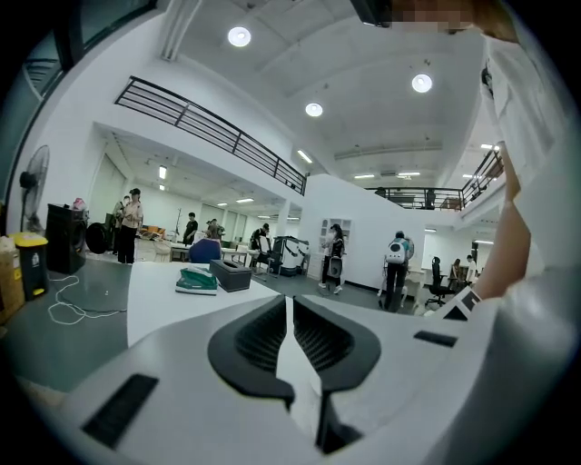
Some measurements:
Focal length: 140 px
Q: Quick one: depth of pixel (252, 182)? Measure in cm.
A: Roughly 396.4 centimetres.
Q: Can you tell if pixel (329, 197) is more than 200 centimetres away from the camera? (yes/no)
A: Yes.
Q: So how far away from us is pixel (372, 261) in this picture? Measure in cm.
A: Roughly 373.0 centimetres.
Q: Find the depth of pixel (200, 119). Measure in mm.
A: Roughly 2528 millimetres.
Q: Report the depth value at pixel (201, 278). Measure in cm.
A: Roughly 49.3 centimetres.
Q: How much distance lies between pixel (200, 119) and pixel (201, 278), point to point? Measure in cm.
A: Roughly 411.5 centimetres.
